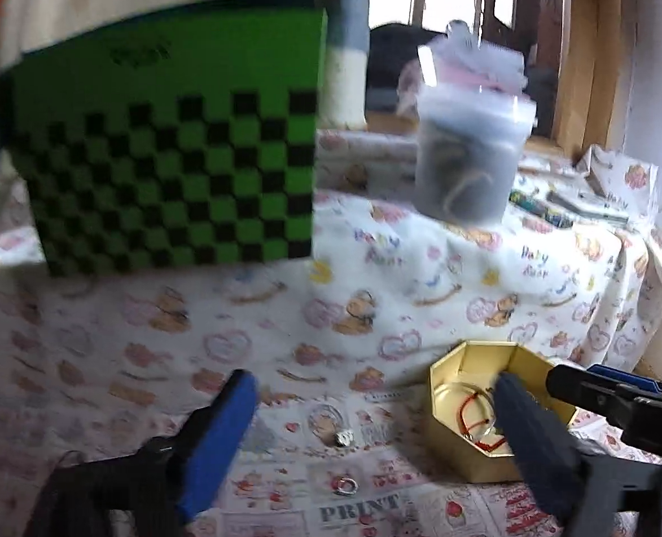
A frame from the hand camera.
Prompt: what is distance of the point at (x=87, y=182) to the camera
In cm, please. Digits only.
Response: 15

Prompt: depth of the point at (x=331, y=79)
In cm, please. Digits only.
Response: 20

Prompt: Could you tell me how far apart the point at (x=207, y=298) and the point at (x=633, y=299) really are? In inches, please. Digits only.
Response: 18

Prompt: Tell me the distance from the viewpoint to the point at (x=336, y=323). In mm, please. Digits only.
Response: 247

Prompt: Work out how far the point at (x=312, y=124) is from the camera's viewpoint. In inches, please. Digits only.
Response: 6

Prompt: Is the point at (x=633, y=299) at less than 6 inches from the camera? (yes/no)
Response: no

